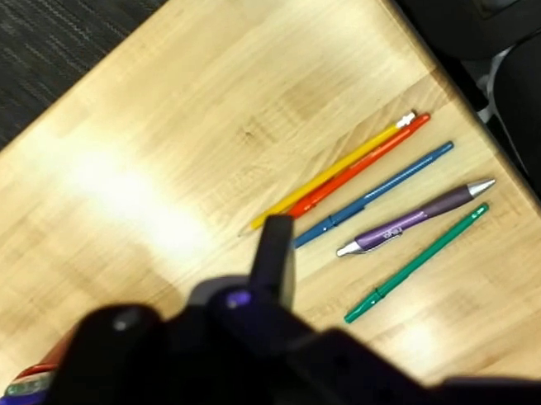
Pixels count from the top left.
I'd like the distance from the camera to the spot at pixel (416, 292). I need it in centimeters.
approximately 49.1 cm
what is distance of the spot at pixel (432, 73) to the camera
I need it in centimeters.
approximately 42.1 cm
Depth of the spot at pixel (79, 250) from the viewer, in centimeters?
approximately 55.1 cm
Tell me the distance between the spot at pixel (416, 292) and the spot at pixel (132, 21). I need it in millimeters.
approximately 1239 mm
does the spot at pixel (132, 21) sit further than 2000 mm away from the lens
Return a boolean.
false
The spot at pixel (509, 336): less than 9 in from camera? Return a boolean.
false
